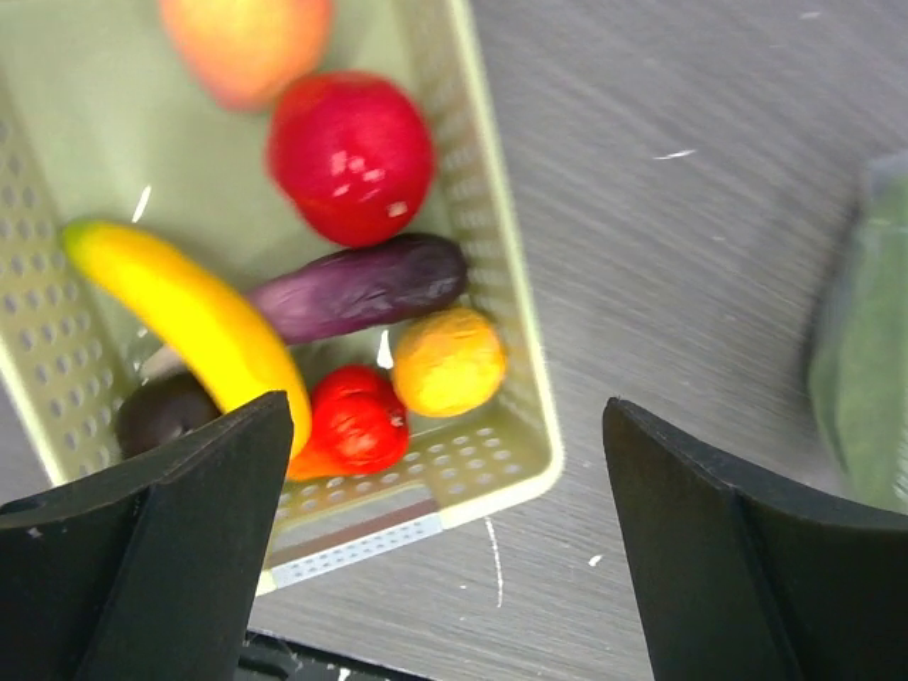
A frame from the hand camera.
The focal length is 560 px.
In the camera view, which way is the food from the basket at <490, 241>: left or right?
Left.

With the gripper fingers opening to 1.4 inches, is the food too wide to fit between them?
Yep.

